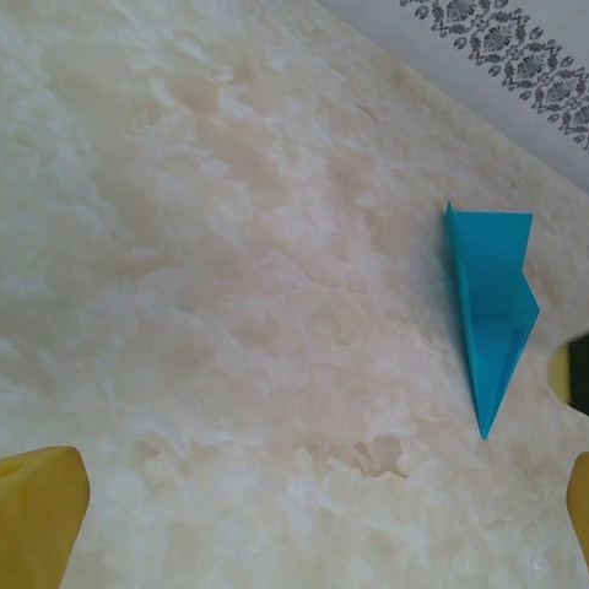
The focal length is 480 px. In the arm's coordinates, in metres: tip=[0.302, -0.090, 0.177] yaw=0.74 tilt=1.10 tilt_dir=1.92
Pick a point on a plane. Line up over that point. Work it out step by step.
Plane: at (497, 319)
Where the gripper would land: (103, 524)
Error right in the picture ≈ 0.277 m
Error up in the picture ≈ 0.171 m
Picture right, in the arm's axes = (cos(yaw), sin(yaw)) = (cos(0.74), sin(0.74)) = (0.738, 0.674)
Picture up, in the arm's axes = (-sin(yaw), cos(yaw)) = (-0.674, 0.738)
Move = error right * picture right + error up * picture up = 0.277 * (0.738, 0.674) + 0.171 * (-0.674, 0.738) = (0.089, 0.313) m
Target = tip + move = (0.302, -0.090) + (0.089, 0.313) = (0.391, 0.223) m
Length of the move = sqrt(0.089^2 + 0.313^2) = 0.325 m
Lined up before moving (within 0.02 m)? 0.325 >= 0.02, so no
